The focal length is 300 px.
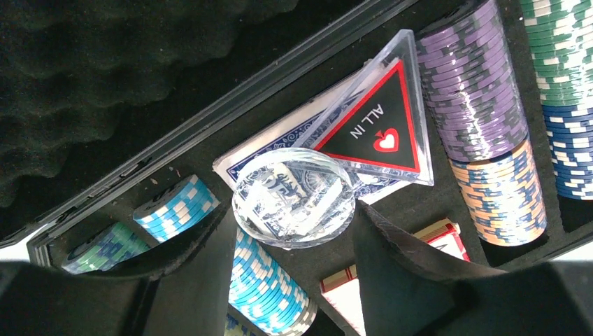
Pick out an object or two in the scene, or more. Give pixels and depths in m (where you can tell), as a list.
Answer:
- clear round disc [294, 188]
- black triangular marker [377, 129]: 0.131 m
- blue-backed card deck [246, 160]: 0.143 m

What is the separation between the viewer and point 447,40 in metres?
0.117

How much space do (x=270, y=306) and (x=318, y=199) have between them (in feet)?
0.283

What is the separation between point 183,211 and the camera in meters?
0.143

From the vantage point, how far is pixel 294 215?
0.135 m

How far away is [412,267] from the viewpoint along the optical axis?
0.225 feet

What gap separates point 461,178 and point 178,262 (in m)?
0.149

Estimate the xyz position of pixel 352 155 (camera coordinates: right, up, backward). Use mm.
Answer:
(24, 6, -136)

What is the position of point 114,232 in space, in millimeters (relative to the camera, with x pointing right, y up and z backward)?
(-96, -33, -156)

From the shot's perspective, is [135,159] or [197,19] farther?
[135,159]

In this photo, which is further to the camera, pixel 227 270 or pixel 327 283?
pixel 327 283

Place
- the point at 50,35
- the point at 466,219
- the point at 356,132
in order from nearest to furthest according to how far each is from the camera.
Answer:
1. the point at 50,35
2. the point at 356,132
3. the point at 466,219

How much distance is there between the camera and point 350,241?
0.593ft

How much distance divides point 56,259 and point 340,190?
0.165 m

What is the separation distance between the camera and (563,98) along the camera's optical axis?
0.142 metres

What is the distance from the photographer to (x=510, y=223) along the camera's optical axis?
6.54 inches

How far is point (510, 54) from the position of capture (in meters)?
0.137

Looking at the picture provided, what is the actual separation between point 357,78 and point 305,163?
0.043m
